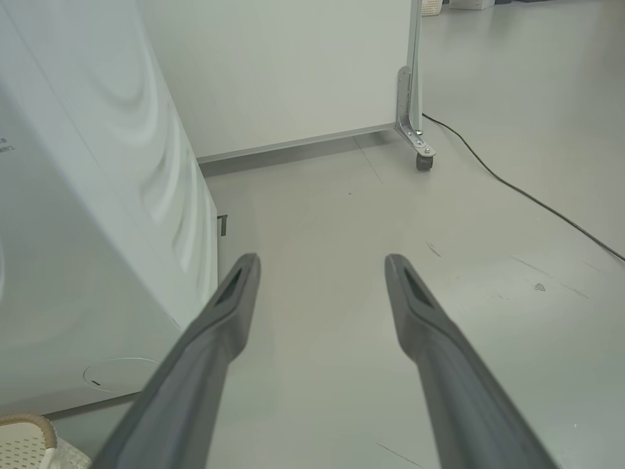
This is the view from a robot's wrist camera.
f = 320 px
the point at (x=340, y=298) depth: 655 millimeters
pixel of the washing machine: (x=56, y=228)
white partition panel position in the image: (x=283, y=72)
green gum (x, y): No green gum visible
the point at (x=375, y=269) depth from viewpoint: 704 millimeters
the caster camera distance: 943 millimeters
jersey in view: No
